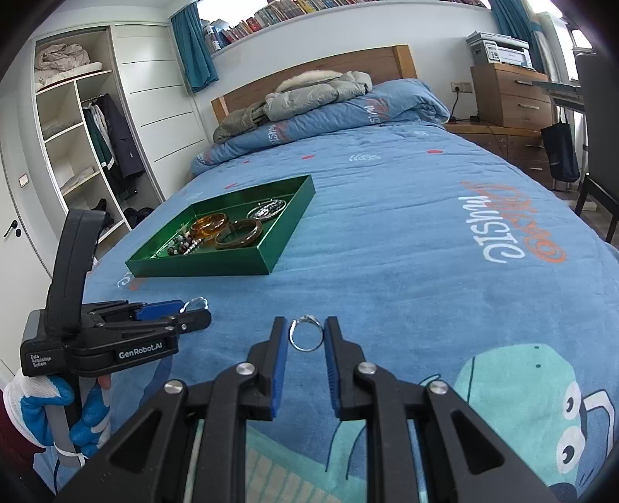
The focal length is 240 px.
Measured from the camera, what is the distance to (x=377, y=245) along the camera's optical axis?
234 millimetres

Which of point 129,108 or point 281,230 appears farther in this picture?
point 129,108

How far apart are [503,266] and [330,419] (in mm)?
182

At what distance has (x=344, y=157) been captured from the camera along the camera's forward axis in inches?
22.99

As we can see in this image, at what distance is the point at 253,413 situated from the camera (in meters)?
0.063

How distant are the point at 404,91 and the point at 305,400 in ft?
4.399

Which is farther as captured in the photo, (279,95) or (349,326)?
(279,95)

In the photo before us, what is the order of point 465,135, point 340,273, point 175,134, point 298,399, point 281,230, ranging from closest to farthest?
1. point 298,399
2. point 340,273
3. point 281,230
4. point 465,135
5. point 175,134

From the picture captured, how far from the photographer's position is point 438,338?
13.1 cm

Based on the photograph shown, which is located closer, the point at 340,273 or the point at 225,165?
the point at 340,273

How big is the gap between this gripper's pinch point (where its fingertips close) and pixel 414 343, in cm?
7.1

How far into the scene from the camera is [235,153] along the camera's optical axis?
128.6 cm

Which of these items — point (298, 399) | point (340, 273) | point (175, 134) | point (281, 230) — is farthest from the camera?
point (175, 134)

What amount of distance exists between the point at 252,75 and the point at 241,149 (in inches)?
31.25

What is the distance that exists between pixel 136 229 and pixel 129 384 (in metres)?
0.791

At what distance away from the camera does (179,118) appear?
148.6cm

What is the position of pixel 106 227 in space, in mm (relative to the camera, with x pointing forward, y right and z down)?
(1126, -1304, -213)

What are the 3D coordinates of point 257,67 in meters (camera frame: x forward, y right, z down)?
(1.352, -0.374, -1.479)

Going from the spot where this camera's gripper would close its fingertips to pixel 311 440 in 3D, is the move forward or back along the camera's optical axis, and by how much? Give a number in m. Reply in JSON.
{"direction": "back", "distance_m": 0.023}

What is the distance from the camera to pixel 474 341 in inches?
4.63

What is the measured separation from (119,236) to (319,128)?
1477 mm

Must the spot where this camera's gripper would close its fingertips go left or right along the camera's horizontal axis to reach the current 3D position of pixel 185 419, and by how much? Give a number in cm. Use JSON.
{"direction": "left", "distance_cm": 3.9}

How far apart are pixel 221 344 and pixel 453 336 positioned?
0.585ft

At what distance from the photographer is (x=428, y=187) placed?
1.027 ft

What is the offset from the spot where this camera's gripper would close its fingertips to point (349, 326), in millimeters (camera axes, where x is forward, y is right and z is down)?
(36, 30, 11)

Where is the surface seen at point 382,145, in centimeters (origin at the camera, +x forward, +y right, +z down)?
(62.5, 22.6, -34.4)

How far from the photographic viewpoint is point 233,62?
1340mm
